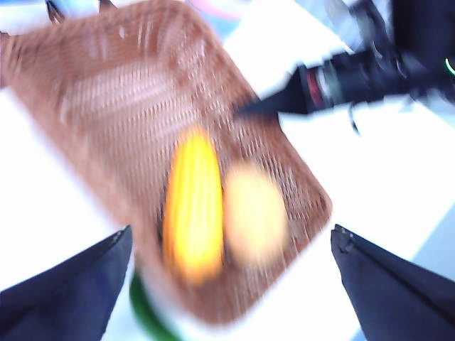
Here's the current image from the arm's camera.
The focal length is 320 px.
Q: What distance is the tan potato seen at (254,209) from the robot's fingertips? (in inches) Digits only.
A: 7.1
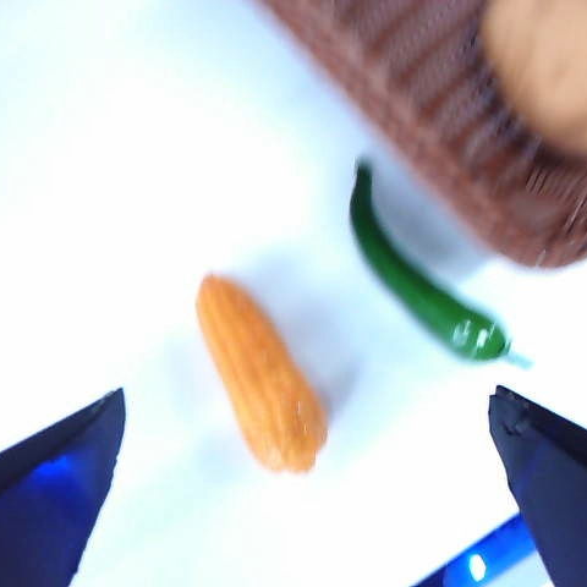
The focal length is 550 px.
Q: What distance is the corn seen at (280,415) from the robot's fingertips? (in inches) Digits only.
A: 6.9
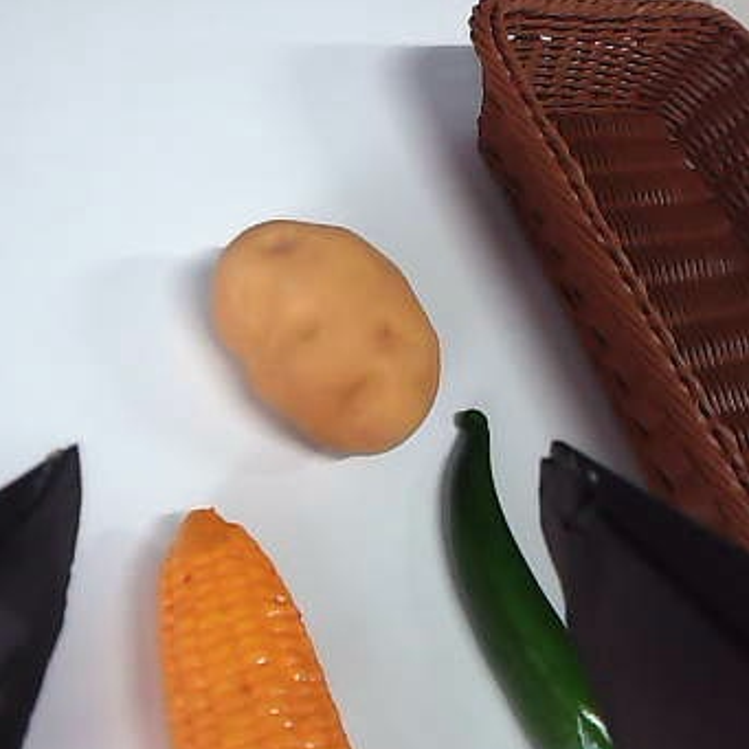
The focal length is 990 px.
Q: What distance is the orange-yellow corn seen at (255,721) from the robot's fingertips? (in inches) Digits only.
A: 6.1
